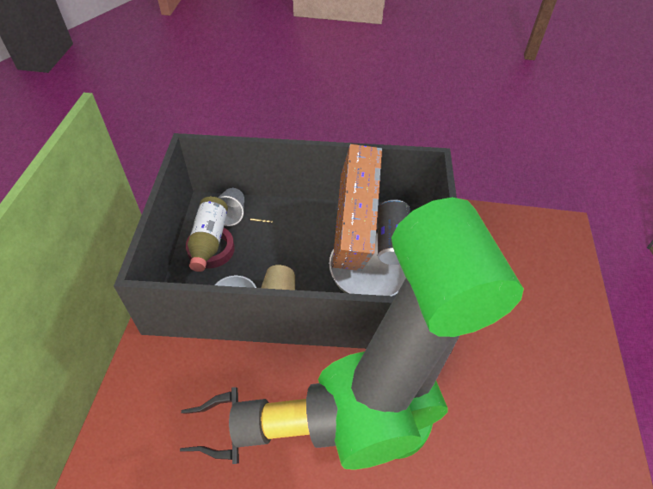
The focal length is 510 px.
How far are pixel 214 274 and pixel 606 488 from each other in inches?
31.96

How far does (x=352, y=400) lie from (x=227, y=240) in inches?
23.34

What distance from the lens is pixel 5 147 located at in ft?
7.971

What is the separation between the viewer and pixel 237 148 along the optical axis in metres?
1.111

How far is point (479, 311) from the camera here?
51.3 centimetres

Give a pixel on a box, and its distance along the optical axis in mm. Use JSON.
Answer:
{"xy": [357, 208], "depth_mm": 920}

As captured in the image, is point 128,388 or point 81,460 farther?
point 128,388

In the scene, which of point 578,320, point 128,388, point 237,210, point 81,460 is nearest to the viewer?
point 81,460

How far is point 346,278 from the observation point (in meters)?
1.069

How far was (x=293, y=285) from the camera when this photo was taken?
3.292 ft

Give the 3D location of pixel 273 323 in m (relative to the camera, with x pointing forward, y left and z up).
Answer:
(0.925, 0.097, -0.144)

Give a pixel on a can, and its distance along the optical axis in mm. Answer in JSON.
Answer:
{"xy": [387, 228], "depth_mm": 1014}

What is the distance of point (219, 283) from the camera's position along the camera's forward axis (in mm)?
1022

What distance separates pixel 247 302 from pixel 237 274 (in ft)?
0.706

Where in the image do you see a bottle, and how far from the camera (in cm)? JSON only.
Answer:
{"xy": [206, 231], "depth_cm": 101.7}

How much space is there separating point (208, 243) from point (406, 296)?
0.566 m

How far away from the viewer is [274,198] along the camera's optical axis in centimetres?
122.0

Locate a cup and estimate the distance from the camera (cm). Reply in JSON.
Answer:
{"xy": [233, 205], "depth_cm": 119.2}

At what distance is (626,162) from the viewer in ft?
7.956

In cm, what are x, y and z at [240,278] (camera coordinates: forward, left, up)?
(103.2, 17.5, -7.0)

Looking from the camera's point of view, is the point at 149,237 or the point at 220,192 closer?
the point at 149,237
